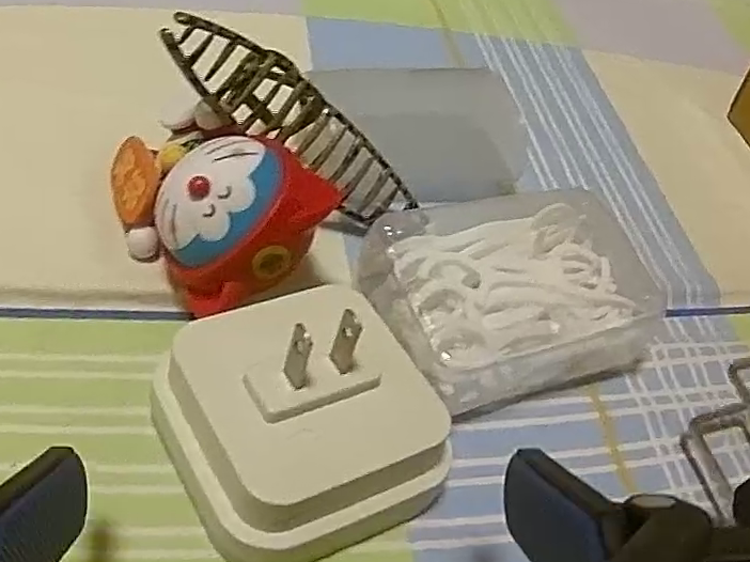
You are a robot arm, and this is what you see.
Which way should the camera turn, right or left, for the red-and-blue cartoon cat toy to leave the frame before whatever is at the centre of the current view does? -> right
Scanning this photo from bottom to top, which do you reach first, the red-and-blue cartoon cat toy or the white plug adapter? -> the white plug adapter
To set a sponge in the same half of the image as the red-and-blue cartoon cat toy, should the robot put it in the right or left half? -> left
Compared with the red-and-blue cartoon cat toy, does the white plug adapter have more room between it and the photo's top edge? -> yes
